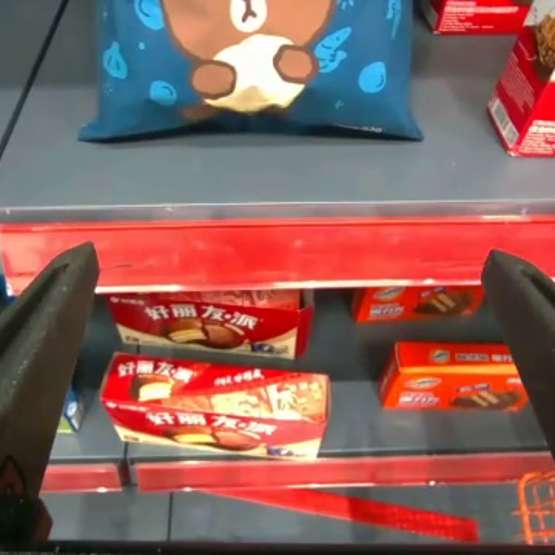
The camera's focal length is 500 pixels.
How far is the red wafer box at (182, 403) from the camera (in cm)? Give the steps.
Actual size ≈ 24.6 cm
Edge pixels: (100, 395), (327, 419)
Size in the image = √((327 − 100)² + (419 − 395)²) = 228 px
Distance from the camera = focal length × actual size / size in the image = 500 × 24.6 / 228 = 53.9 cm
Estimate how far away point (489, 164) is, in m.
0.296
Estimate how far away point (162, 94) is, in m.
0.270
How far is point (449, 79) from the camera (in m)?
0.355
